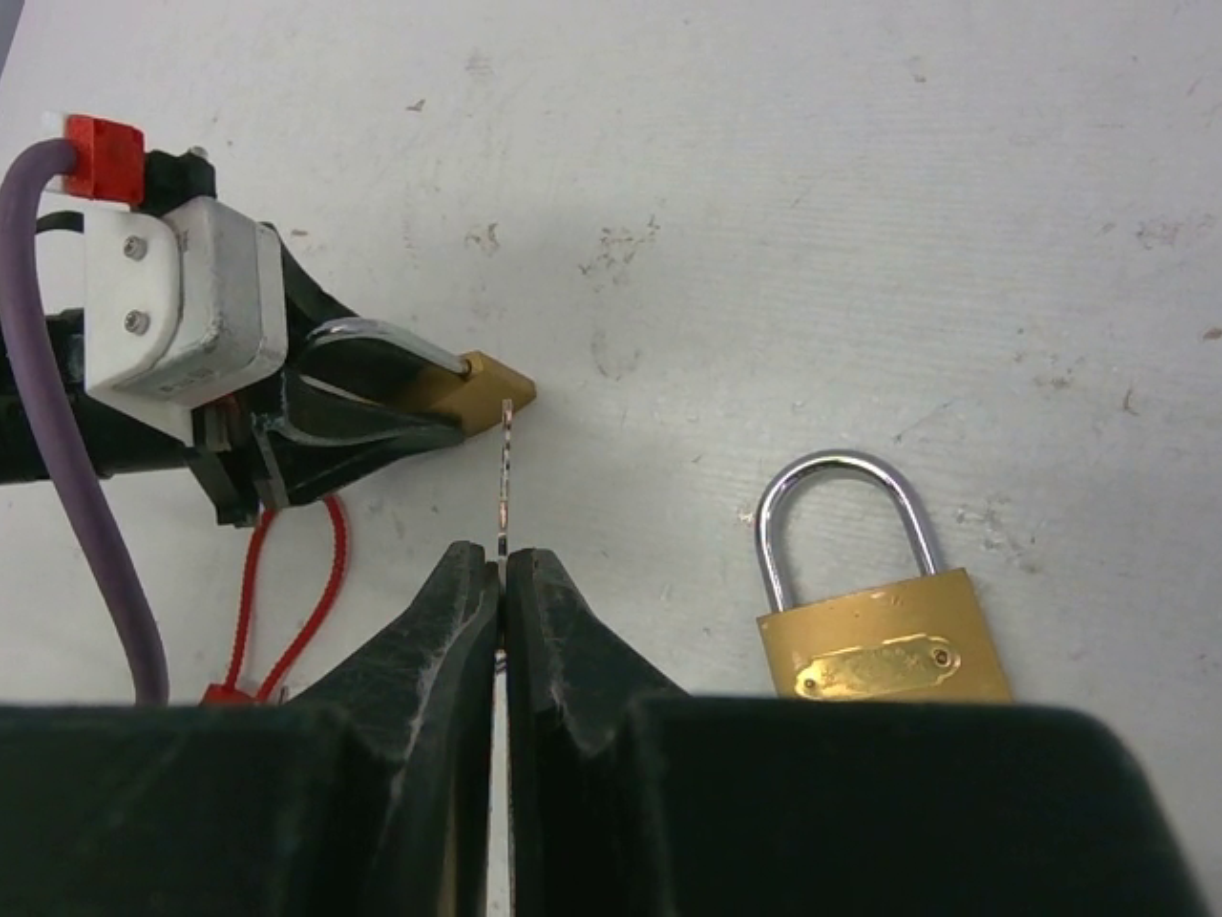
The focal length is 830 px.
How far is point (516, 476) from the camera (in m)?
0.35
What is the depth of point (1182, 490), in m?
0.24
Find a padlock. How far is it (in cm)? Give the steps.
Position in the image: (890, 640)
Opposite edges: (764, 575), (967, 575)
Apparent size = 967 − 764 = 203 px
True size ≈ 6.4 cm
Distance = focal length × true size / apparent size = 830 × 6.4 / 203 = 26.2 cm
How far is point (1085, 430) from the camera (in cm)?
25.7
